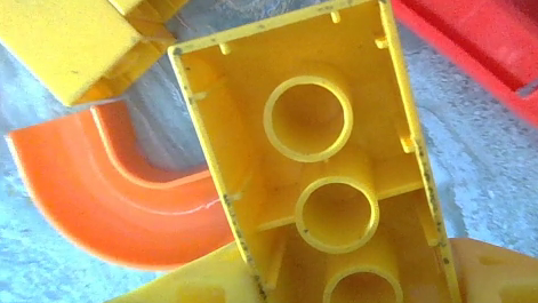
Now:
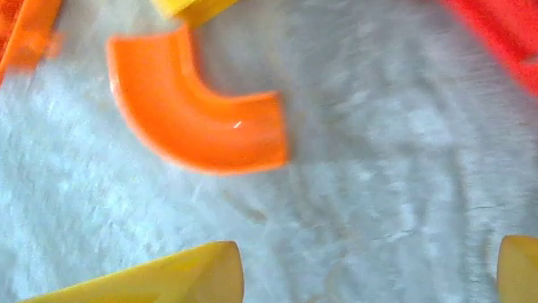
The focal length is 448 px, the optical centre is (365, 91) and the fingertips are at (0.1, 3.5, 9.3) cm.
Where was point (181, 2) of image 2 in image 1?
[80, 84]
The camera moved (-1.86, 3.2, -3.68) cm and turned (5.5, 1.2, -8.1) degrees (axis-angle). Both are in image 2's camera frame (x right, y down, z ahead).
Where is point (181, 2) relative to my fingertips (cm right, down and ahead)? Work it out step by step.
Match in image 1: (80, 84)
Lens distortion: small
Without the rotation = (80, 84) rotated by (-5.5, -1.2, 8.1) degrees = (68, 86)
Parallax in x = 68 − 181 = -113 px
Pixels from centre = 68 − 365 = -297 px
Depth = (focal length × move right − pixels from centre × move ahead) ÷ parallax = (448 × (-1.86) − (-297) × (-3.68)) ÷ (-113) = (-833.28 − 1092.96) ÷ (-113) = -1926.24 ÷ (-113) = 17.0 cm
Right of the camera = (x − centre x) × depth ÷ focal length = (181 − 365) × 17.0 ÷ 448 = -7.0 cm
Down from the camera = (y − centre y) × depth ÷ focal length = (2 − 91) × 17.0 ÷ 448 = -3.4 cm
From the fingertips = (right, down, depth) − fingertips = (-7.0, -3.4, 17.0) − (0.1, 3.5, 9.3) = (-7.1, -6.9, 7.7) cm
Would closing now pinch that exact spot? no
